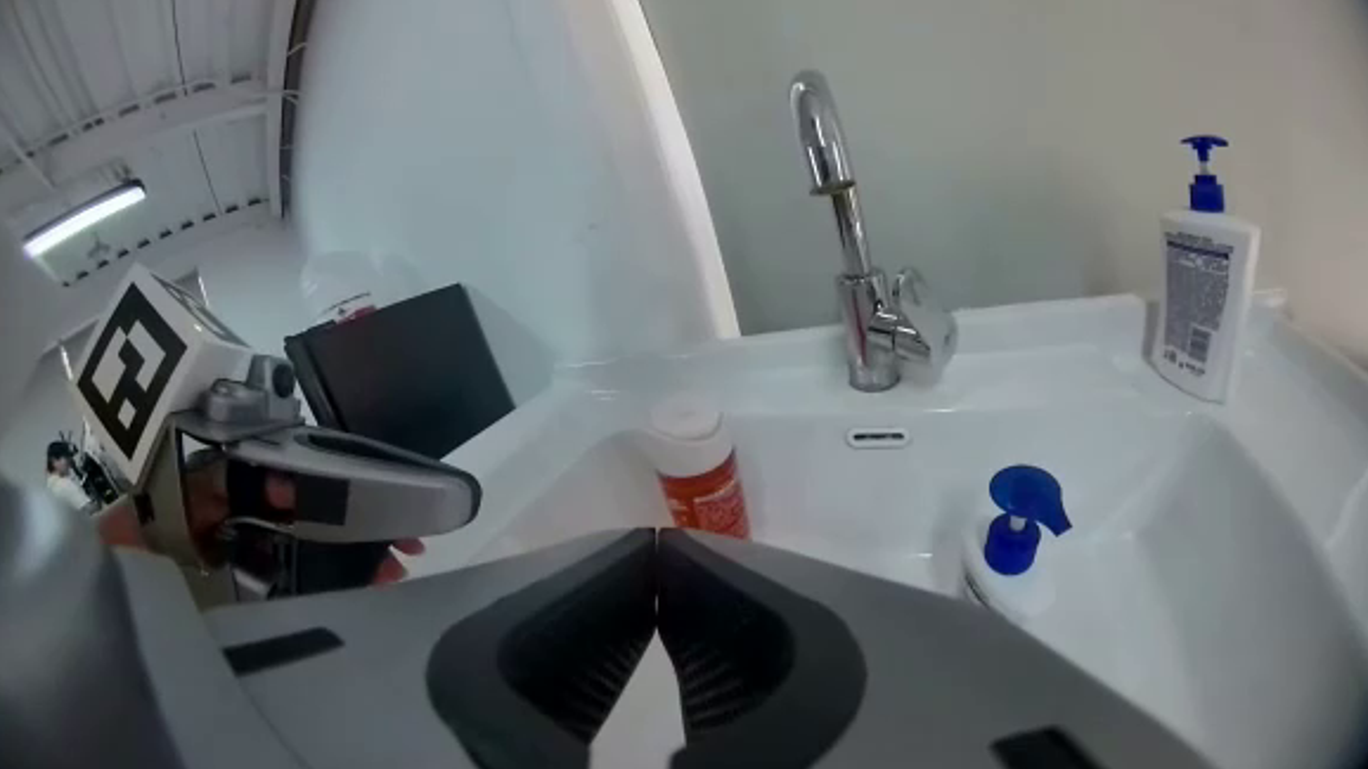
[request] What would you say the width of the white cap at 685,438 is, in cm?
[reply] Looks like 5.2 centimeters.
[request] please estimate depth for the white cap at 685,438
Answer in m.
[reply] 0.213 meters, roughly.
